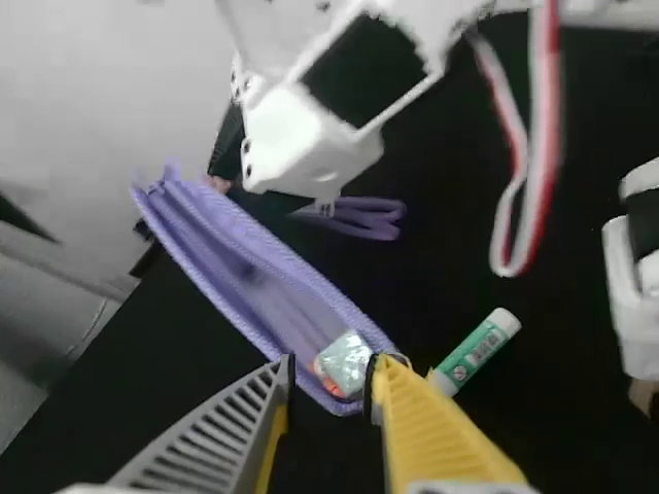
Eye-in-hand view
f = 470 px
**Looking at this photo, would you say pixel (485,240) is nearer to the camera than pixel (410,193)?
A: No B: Yes**
B

**I want the one farther from the camera, pixel (581,296) or pixel (172,350).
A: pixel (172,350) B: pixel (581,296)**
A

**How far off is pixel (388,100) from whoever took this picture?
A: 17 cm B: 32 cm C: 9 cm D: 5 cm**
A

**Kindly provide the distance between pixel (172,350) and pixel (581,296).
A: 64 cm B: 207 cm C: 35 cm D: 115 cm**
C

